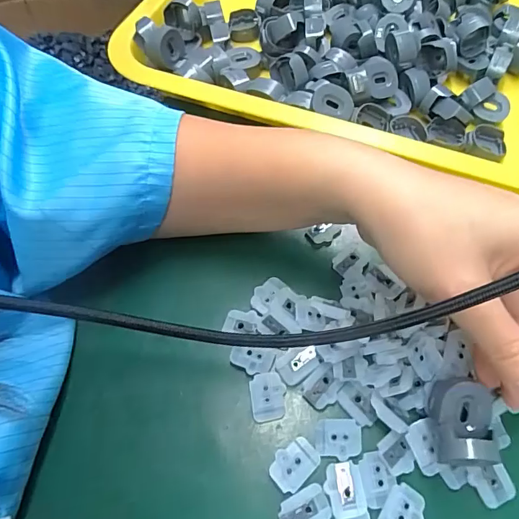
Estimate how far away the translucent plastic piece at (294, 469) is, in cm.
19.6
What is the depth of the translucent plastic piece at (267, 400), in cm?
21.3
